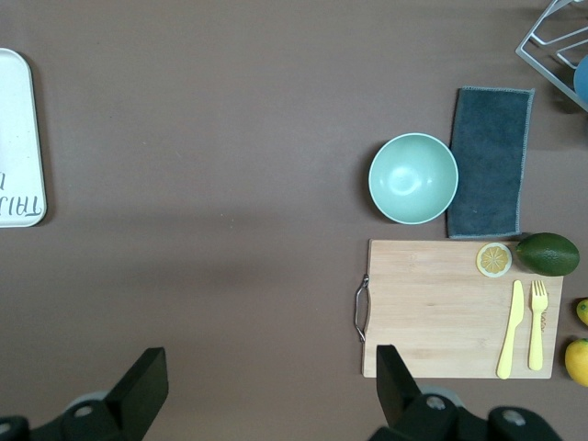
Input: Hey, how wide's the lemon slice?
(A) 6.0 centimetres
(B) 2.9 centimetres
Output: (A)
Input: How far away does the lemon slice sit from the point where this was shot?
(A) 57.7 centimetres
(B) 120.6 centimetres
(C) 252.1 centimetres
Output: (A)
